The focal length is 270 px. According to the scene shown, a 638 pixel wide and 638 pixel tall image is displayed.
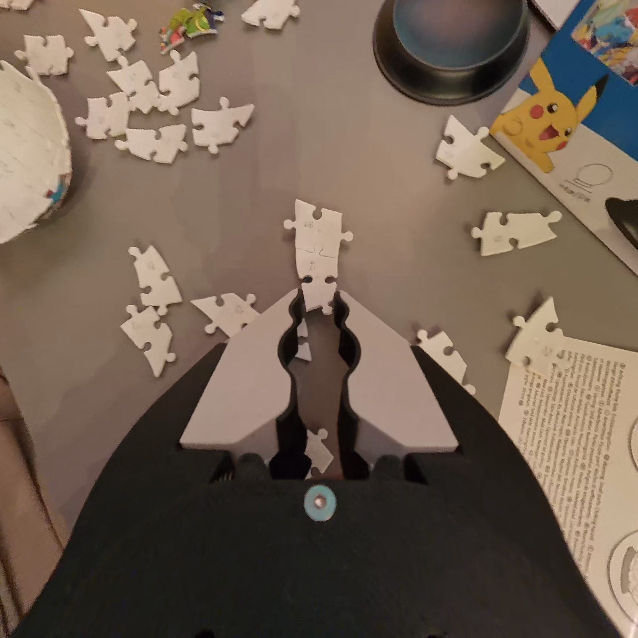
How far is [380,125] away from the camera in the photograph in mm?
166

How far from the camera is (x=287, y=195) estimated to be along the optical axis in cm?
16.8

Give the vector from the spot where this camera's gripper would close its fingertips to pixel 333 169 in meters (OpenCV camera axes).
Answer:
(0.008, -0.078, 0.014)

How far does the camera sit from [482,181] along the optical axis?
158mm

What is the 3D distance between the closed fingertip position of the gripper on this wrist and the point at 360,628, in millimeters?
129

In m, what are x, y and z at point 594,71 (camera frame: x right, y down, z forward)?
(0.109, -0.098, 0.106)

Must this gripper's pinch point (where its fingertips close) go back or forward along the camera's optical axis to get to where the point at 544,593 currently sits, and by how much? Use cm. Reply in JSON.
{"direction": "back", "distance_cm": 11.3}

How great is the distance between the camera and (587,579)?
0.139 meters

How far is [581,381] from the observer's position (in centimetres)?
14.6

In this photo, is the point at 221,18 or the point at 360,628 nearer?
the point at 360,628

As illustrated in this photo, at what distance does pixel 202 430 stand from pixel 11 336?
0.207 meters

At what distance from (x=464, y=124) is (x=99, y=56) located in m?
0.248

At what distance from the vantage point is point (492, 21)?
150 mm

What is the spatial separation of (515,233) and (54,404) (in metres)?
0.299

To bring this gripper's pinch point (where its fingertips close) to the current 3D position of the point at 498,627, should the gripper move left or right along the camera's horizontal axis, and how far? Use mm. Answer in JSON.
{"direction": "right", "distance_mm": 24}

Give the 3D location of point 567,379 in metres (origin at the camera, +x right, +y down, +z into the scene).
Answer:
(0.137, 0.033, 0.147)

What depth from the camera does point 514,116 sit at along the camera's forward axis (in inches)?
5.54

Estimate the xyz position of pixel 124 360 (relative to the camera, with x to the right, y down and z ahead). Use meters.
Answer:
(-0.123, 0.026, 0.169)

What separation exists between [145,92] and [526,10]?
9.18 inches

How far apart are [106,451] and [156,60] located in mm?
258

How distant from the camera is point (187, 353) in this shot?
0.546ft

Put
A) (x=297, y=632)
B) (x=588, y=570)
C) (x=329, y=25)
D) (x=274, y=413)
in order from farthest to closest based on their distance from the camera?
(x=329, y=25)
(x=588, y=570)
(x=274, y=413)
(x=297, y=632)

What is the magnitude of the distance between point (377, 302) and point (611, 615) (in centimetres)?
20.0

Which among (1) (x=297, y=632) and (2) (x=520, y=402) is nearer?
(1) (x=297, y=632)

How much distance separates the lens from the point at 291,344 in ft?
0.338

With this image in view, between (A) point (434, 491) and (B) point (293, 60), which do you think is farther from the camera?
(B) point (293, 60)

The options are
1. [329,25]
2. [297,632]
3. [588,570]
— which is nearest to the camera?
[297,632]
